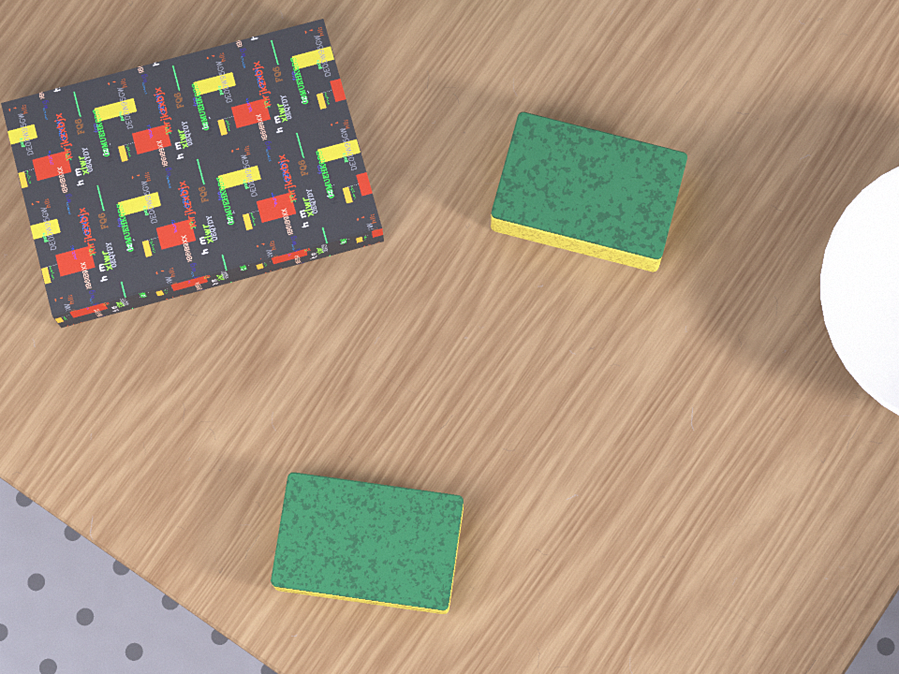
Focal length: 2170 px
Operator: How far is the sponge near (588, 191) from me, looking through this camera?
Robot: It's roughly 1.36 m from the lens.
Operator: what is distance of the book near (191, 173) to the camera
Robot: Looks like 1.37 m.
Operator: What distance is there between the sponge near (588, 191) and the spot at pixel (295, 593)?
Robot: Close to 0.31 m.
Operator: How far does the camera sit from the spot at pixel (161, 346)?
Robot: 1.38 m from the camera.
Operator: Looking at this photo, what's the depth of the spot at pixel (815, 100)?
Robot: It's 1.41 m away.
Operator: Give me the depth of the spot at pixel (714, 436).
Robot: I'd say 1.36 m.
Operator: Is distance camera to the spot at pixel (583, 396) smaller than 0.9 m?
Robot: No.
